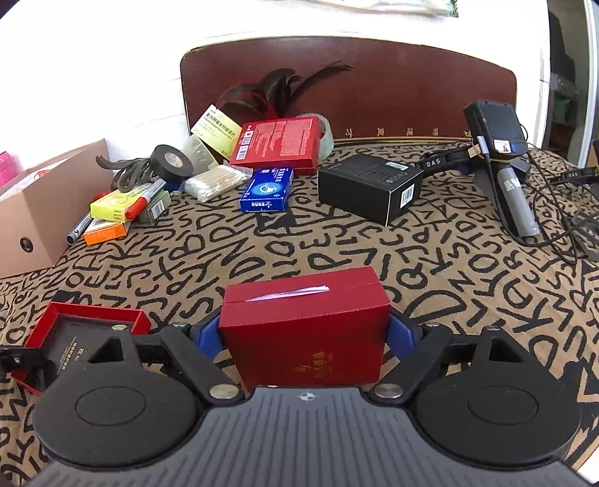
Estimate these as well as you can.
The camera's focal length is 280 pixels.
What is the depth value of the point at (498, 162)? Maybe 288 mm.
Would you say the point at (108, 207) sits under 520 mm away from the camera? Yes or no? yes
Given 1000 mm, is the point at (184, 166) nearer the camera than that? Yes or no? yes
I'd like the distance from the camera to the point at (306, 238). Close to 296 mm.
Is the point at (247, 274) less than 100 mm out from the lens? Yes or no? no
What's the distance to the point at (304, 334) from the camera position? Its depth is about 109 mm.
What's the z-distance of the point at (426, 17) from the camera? Approximately 448 mm.
